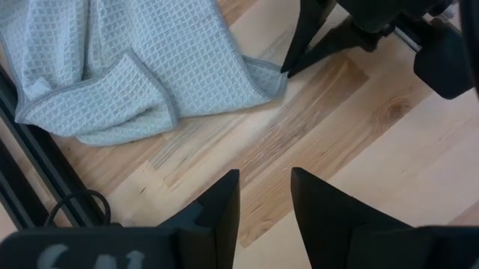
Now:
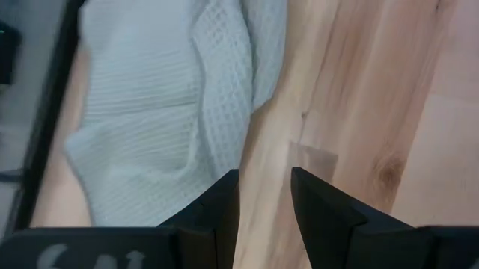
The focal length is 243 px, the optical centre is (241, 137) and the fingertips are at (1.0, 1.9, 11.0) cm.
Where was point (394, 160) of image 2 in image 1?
[406, 101]
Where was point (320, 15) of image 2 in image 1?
out of view
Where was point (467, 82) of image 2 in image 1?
out of view
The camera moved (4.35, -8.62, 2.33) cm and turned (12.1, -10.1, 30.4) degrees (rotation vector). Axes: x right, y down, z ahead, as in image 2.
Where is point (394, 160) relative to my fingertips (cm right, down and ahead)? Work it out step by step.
Same point in image 1: (406, 101)
Lens distortion: small
Without the rotation = (406, 101) rotated by (-12.1, 10.1, -30.4) degrees = (432, 52)
Disparity in y = 52 - 160 = -108 px
Pixels from centre = 52 - 137 = -85 px
Depth = (focal length * move down - pixels from centre * move ahead) / disparity = (243 * (-8.62) - (-85) * 2.33) / (-108) = (-2094.66 - (-198.05)) / (-108) = -1896.61 / (-108) = 17.6 cm
Right of the camera = (x - centre x) * depth / focal length = (394 - 241) * 17.6 / 243 = 11.1 cm
Down from the camera = (y - centre y) * depth / focal length = (160 - 137) * 17.6 / 243 = 1.7 cm
From the fingertips = (right, down, depth) - fingertips = (11.1, 1.7, 17.6) - (1.0, 1.9, 11.0) = (10.1, -0.2, 6.6) cm
If I closed now, would that point be between the fingertips? no
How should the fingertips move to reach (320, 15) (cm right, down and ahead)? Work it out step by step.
Same point in image 1: out of view, so can't triangulate
Depth ~ 20.1 cm
Right of the camera = (x - centre x) * depth / focal length = (320 - 241) * 20.1 / 243 = 6.5 cm
Down from the camera = (y - centre y) * depth / focal length = (15 - 137) * 20.1 / 243 = -10.1 cm
From the fingertips = (right, down, depth) - fingertips = (6.5, -10.1, 20.1) - (1.0, 1.9, 11.0) = (5.5, -12.0, 9.1) cm
If I closed now, would that point be between the fingertips? no
